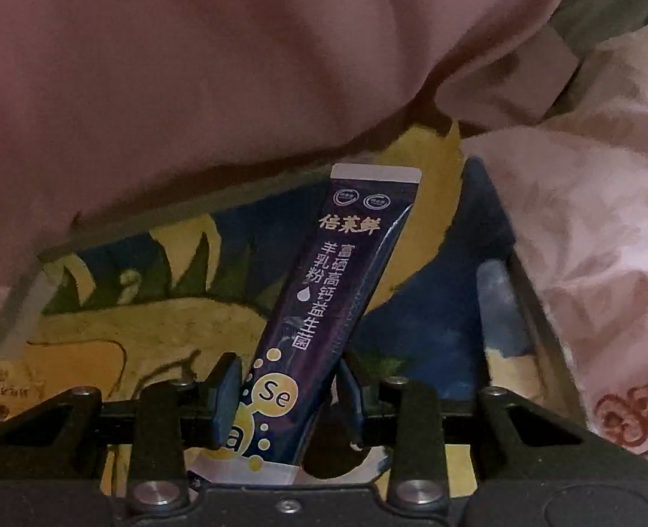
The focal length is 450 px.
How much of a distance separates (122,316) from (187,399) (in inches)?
9.06

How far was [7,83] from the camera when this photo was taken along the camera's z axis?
14.64 inches

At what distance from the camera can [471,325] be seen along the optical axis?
0.208 meters

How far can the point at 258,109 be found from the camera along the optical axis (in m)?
0.362

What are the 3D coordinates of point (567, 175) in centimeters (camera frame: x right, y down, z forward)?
(16.3, -5.7, 26.1)

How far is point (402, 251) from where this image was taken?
0.854ft

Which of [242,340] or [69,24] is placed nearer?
[242,340]

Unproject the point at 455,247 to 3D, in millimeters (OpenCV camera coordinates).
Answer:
(72, -8, 238)

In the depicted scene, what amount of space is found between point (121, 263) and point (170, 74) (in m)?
0.180

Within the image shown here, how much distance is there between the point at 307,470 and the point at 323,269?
93 millimetres

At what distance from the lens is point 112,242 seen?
1.097ft

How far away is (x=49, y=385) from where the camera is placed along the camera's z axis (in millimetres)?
260

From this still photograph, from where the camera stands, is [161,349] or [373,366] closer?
[373,366]

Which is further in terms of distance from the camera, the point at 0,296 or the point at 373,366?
the point at 0,296

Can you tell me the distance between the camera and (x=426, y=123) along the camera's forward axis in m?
0.360

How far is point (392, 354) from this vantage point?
8.42 inches

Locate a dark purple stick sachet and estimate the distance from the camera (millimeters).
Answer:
(332,285), 148 millimeters
